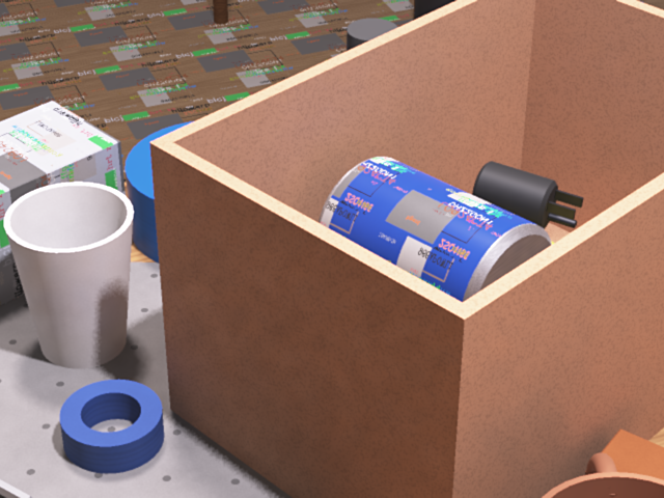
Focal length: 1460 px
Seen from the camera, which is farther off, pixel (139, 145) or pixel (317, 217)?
Pixel (139, 145) is the farther one.
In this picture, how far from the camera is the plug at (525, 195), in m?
Roughly 0.807 m.
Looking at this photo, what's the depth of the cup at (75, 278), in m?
Estimated at 0.788 m.
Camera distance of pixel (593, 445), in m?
The camera is 0.736 m from pixel (593, 445).
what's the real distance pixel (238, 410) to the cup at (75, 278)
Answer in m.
Close to 0.118 m.
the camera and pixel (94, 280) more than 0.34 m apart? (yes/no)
Yes
